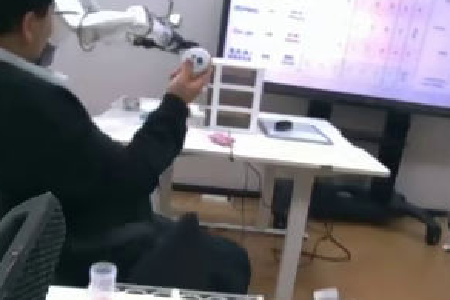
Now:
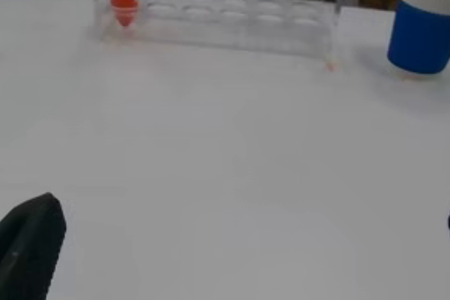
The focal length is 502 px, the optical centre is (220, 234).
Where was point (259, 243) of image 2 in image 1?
out of view
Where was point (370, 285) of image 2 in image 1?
out of view
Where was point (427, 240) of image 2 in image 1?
out of view
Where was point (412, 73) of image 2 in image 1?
out of view
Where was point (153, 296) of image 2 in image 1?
out of view
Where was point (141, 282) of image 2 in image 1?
out of view
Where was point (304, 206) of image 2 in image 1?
out of view
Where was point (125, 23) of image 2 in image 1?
out of view
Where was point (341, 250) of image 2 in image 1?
out of view
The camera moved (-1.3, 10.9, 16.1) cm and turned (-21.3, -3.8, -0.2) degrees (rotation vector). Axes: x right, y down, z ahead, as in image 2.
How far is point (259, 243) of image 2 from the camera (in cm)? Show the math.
In image 1: out of view, so can't triangulate
Depth by eye ≈ 31.6 cm
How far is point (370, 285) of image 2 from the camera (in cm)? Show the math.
In image 1: out of view, so can't triangulate
Depth by eye ≈ 29.9 cm
